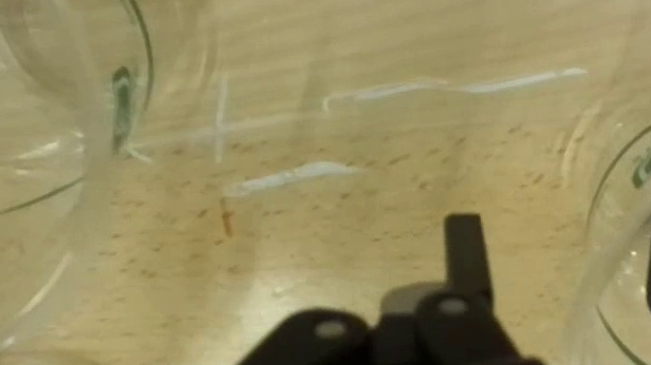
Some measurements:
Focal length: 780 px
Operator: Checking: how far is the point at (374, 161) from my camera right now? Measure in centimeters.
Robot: 24 cm.
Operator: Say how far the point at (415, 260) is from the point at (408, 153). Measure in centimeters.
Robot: 3 cm.
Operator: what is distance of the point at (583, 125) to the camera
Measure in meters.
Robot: 0.22 m.
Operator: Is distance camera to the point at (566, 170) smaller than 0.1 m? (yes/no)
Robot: No.
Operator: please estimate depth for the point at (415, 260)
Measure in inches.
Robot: 10 in.
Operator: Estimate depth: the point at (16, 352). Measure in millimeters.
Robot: 273 mm.
